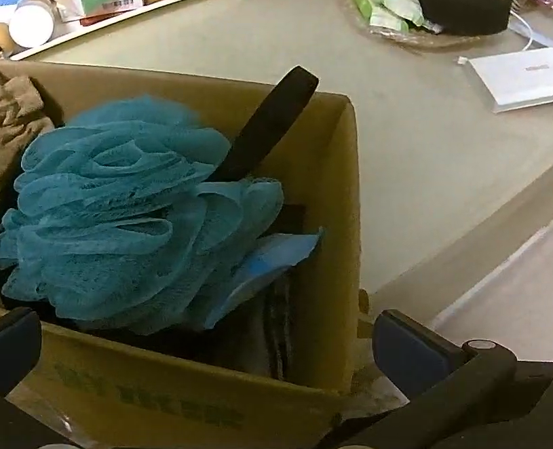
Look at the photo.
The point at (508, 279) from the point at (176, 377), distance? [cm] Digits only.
89
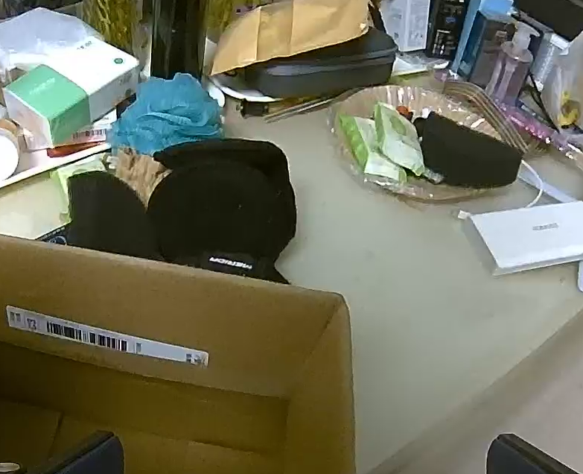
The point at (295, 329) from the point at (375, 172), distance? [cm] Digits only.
36
